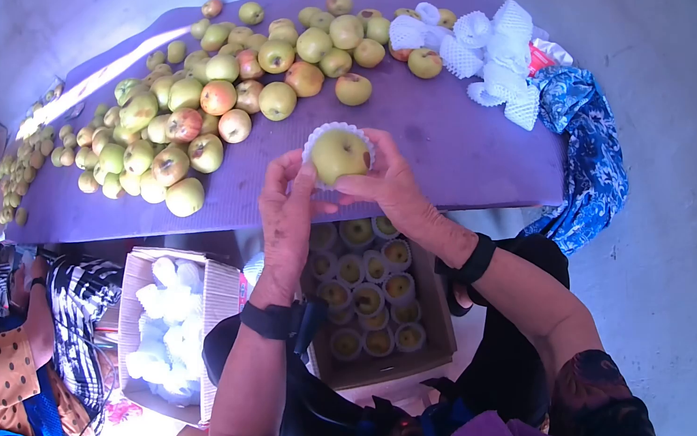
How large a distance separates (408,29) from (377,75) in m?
0.112

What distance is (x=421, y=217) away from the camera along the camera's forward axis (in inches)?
11.72

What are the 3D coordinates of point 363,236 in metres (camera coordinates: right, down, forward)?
(0.037, 0.045, 0.728)

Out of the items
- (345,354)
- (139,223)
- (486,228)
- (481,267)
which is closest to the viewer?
(481,267)

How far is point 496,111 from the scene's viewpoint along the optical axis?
0.467 meters

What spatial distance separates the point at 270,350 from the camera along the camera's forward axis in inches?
10.62

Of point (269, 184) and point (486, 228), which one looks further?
point (486, 228)

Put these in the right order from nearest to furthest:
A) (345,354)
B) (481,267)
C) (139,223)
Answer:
(481,267) < (139,223) < (345,354)

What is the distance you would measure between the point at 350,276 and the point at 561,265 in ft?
1.660

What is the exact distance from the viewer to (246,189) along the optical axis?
0.441 m

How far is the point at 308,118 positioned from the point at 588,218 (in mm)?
559

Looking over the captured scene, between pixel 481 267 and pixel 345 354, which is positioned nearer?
pixel 481 267

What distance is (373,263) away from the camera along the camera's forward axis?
0.715 meters

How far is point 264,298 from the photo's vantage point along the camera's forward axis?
275 millimetres

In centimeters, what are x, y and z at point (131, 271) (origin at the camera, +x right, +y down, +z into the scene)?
(-58.4, 13.9, 60.5)

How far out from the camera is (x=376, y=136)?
0.329 meters

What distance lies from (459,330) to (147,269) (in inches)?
36.16

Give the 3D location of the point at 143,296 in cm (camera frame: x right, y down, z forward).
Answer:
(-54.6, 20.3, 60.2)

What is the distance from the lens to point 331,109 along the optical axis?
487 mm

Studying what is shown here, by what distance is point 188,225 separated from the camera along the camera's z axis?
1.398 ft

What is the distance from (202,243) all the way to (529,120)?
893 millimetres

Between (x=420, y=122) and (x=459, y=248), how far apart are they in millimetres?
262

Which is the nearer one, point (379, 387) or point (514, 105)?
point (514, 105)
